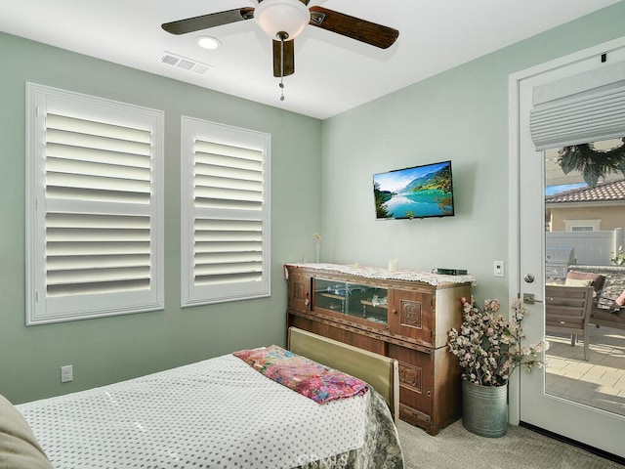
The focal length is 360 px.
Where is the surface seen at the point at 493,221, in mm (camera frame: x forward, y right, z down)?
(2830, 1412, -103)

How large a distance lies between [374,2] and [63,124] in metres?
2.45

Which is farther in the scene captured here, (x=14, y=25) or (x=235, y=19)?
(x=14, y=25)

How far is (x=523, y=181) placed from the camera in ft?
8.75

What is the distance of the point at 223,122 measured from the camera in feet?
11.9

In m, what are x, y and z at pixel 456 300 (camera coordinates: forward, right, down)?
(2.75, 1.09, 0.50)

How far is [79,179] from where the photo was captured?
2.85 meters

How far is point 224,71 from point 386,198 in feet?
6.09

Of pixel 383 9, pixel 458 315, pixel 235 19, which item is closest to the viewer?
pixel 235 19

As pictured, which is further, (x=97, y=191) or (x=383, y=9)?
(x=97, y=191)

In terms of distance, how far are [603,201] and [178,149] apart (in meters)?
3.32

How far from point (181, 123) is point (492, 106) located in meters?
2.68

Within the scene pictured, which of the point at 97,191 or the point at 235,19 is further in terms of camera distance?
the point at 97,191

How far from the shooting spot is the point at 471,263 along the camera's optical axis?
9.73 ft

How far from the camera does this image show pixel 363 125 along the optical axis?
3895 millimetres

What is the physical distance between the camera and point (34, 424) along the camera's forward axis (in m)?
1.55

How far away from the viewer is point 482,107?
2.90m

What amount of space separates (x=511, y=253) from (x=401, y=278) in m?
0.83

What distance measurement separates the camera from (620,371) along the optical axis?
7.48ft

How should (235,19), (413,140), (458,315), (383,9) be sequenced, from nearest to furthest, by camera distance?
(235,19) → (383,9) → (458,315) → (413,140)

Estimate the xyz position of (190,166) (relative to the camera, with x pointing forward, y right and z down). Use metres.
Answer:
(3.40, -1.14, -0.64)

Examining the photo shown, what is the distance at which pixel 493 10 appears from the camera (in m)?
2.31

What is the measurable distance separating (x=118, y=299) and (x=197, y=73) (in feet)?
6.79
